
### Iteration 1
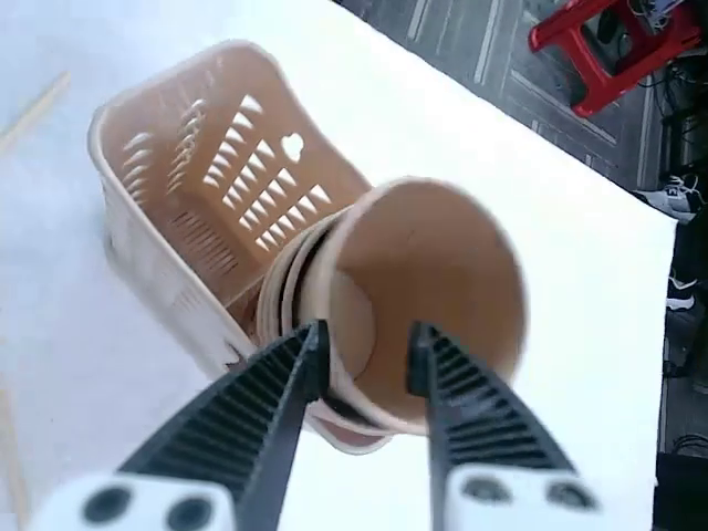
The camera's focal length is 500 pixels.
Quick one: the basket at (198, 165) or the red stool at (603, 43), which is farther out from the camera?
red stool
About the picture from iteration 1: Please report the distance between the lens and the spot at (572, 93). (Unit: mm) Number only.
1693

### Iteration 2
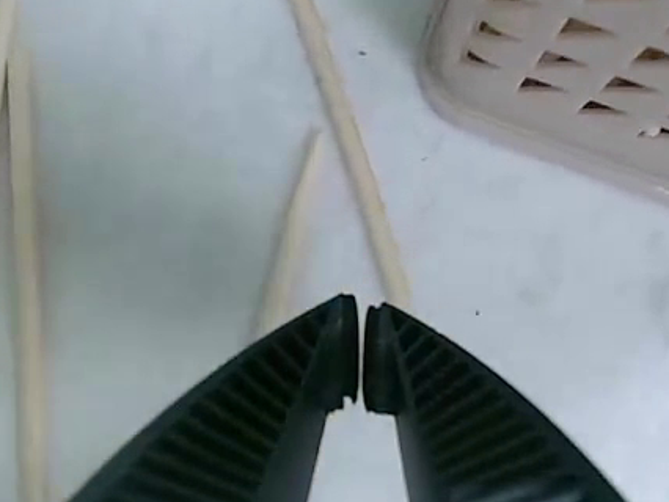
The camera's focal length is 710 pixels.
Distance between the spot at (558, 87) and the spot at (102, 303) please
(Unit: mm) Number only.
131
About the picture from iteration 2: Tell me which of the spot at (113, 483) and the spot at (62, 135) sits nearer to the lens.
spot at (113, 483)

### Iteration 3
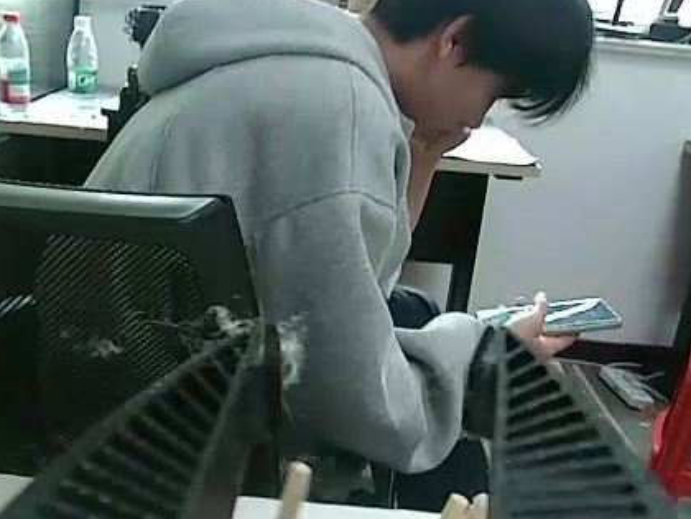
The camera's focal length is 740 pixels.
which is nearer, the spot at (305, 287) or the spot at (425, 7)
spot at (305, 287)
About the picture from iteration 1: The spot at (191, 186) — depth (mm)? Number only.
308
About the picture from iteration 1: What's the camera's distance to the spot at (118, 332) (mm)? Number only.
289

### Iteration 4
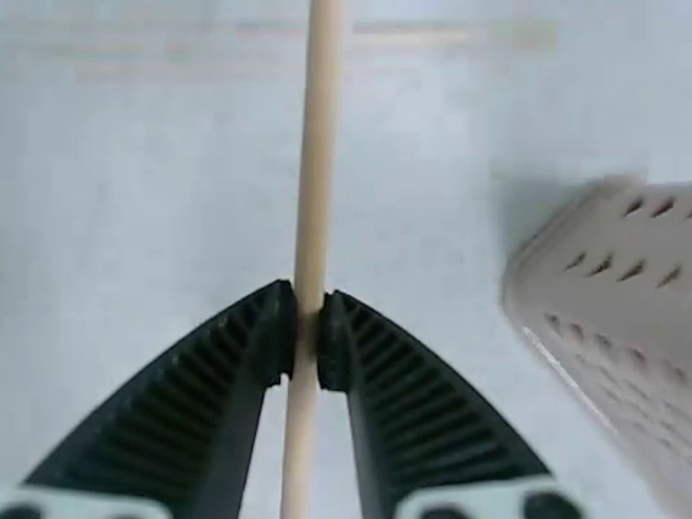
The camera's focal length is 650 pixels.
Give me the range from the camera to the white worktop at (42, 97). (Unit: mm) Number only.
211
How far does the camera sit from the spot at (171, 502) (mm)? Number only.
83

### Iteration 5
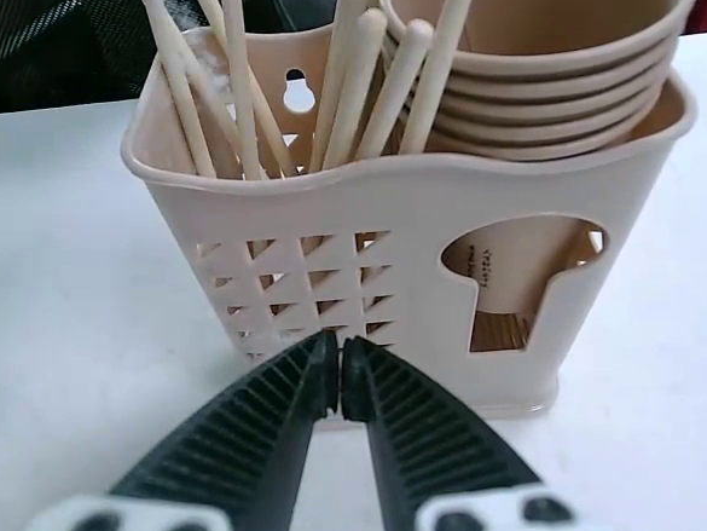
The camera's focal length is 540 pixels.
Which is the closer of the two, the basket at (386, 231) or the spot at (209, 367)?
basket at (386, 231)
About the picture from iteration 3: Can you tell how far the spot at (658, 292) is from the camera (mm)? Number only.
2263
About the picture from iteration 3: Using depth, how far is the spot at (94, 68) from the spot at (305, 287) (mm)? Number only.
1529
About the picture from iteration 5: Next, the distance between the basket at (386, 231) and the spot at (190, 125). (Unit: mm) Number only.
72
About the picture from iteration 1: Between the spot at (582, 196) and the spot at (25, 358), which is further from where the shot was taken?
spot at (582, 196)
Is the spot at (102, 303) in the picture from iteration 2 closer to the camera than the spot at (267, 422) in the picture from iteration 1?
no
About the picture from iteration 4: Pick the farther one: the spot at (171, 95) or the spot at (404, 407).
spot at (171, 95)
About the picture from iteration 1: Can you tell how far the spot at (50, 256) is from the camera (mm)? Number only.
281
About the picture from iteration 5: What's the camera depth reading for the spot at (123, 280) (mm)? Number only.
340
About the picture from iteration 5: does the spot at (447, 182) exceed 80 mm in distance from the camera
yes
